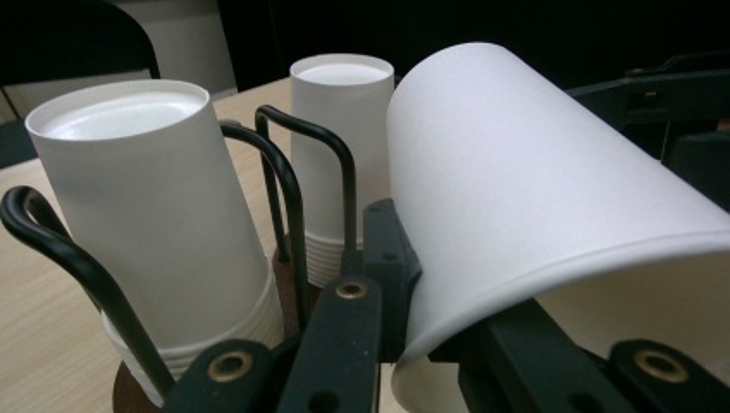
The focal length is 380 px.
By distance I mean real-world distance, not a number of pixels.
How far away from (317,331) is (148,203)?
0.089 metres

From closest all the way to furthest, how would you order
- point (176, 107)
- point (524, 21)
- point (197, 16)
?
point (176, 107) < point (524, 21) < point (197, 16)

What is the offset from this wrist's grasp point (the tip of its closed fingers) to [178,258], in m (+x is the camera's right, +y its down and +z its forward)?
(-0.077, 0.011, 0.020)

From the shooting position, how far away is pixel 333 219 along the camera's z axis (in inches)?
8.44

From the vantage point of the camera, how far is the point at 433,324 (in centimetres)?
6.9

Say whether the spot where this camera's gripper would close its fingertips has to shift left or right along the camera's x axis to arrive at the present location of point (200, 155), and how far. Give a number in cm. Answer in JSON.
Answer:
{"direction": "left", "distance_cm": 6.6}

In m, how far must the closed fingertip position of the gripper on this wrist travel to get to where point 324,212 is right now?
0.105

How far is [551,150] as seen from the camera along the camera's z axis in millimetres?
74

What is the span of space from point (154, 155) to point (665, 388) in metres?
0.131

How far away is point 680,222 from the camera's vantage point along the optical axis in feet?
0.184

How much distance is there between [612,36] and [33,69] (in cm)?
112.8

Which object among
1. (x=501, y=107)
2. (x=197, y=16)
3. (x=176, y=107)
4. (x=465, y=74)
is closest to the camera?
(x=501, y=107)

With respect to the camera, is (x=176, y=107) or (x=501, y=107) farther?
(x=176, y=107)

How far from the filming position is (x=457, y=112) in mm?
96

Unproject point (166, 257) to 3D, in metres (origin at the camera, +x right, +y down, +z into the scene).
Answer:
(-0.070, 0.018, 0.131)

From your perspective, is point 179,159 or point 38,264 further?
point 38,264

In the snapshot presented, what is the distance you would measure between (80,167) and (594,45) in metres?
0.852

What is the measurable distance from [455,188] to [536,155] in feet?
0.057

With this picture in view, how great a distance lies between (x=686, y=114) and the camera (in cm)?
16.8

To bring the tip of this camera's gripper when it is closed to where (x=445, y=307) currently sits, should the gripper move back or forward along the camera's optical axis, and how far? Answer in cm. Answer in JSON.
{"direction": "back", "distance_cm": 4.5}

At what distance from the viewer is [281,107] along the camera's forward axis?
0.530 m

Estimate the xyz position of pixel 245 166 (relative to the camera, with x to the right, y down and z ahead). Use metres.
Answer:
(-0.128, -0.043, 0.398)

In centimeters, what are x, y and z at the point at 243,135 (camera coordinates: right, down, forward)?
(-5.3, -3.1, 16.3)

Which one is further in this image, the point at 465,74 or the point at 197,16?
the point at 197,16

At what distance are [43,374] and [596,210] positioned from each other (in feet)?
0.920

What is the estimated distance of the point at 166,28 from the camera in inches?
55.71

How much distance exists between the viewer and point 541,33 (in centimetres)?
75.1
